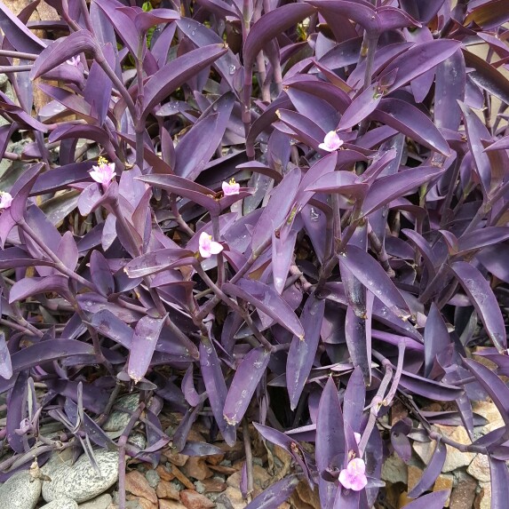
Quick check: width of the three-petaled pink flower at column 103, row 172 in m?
0.029 m
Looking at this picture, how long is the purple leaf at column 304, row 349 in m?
0.117 m
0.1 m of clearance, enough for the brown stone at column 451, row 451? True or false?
true
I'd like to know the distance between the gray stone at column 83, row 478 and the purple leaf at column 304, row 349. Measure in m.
0.277 m
